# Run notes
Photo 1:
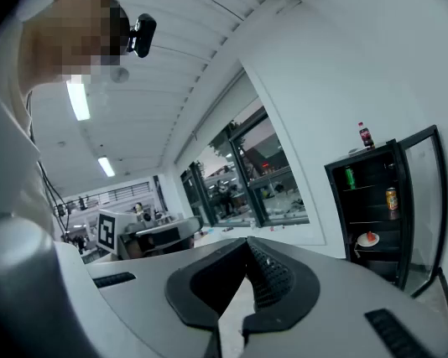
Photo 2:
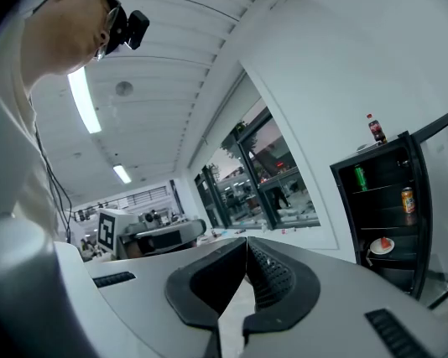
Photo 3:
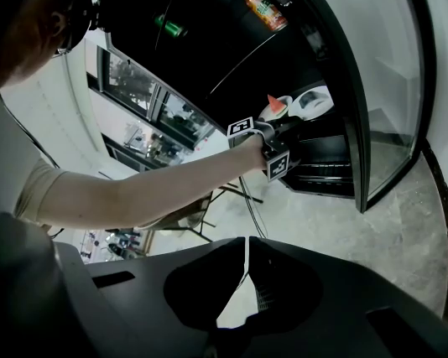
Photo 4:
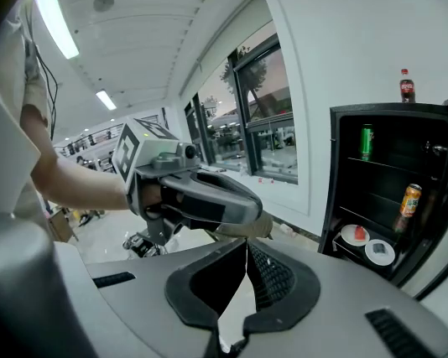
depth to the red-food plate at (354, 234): 39 centimeters
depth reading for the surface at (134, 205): 12 centimeters
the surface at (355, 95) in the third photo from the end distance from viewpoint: 45 centimeters
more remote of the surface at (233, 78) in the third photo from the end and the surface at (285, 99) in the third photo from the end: the surface at (233, 78) in the third photo from the end
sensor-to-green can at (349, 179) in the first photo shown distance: 52 centimeters
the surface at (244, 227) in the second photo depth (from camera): 251 centimeters
